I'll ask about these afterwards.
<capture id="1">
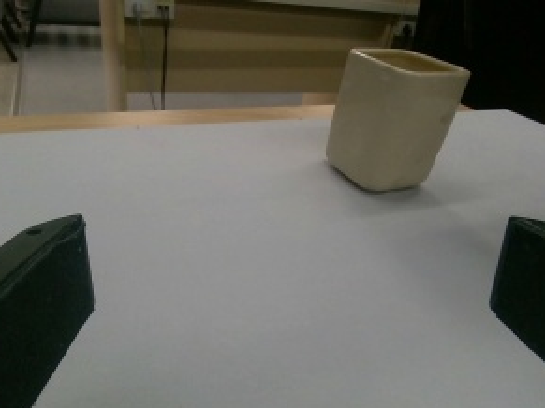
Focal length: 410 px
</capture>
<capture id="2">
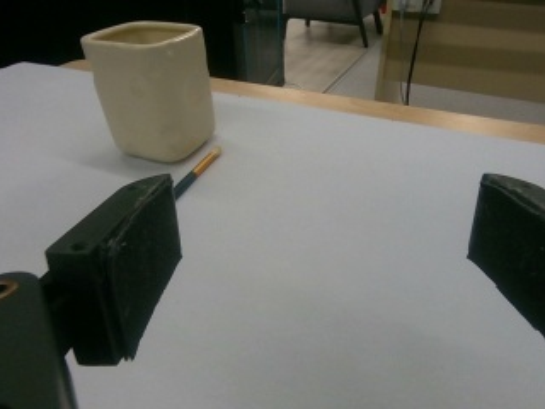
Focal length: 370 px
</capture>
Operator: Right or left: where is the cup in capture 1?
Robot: Right
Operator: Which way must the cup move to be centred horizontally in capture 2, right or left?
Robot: Right
